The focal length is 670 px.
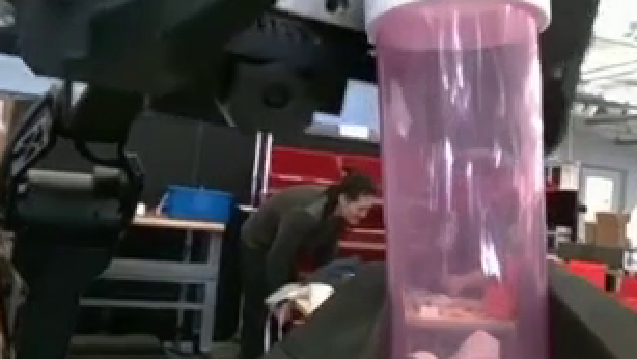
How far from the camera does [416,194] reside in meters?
0.093

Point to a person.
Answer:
(295, 235)

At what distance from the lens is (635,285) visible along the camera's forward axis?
9.608 ft

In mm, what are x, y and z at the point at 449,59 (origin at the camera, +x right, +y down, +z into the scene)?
(18, -16, 90)

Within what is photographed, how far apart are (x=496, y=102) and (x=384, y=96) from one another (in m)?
0.016

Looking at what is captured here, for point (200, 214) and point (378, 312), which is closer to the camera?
point (378, 312)

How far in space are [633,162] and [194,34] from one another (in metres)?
5.348

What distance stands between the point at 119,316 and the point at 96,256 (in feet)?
12.765

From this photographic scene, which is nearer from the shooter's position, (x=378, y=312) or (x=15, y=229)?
(x=378, y=312)

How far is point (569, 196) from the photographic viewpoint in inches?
175.94

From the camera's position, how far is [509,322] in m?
0.089

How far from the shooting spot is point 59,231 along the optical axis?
20.12 inches

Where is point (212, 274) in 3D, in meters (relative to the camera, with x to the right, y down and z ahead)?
(-0.655, 0.602, 4.355)

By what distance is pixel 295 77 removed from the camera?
7.27 inches

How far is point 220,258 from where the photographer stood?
14.364 ft

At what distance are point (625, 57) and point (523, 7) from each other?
5.205m

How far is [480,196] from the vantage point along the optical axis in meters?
0.091
